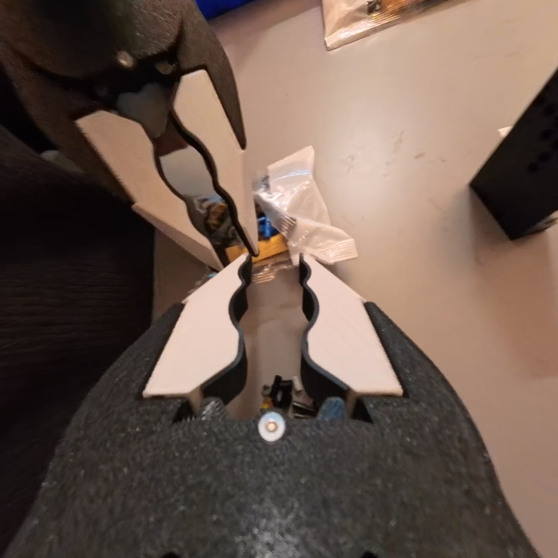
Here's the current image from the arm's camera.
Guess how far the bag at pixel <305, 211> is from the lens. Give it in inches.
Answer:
7.3
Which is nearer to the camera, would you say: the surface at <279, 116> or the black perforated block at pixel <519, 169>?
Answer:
black perforated block at pixel <519, 169>
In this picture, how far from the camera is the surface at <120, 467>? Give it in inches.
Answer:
1.8
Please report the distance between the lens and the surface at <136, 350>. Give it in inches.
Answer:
2.9
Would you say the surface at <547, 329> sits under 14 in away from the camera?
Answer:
yep
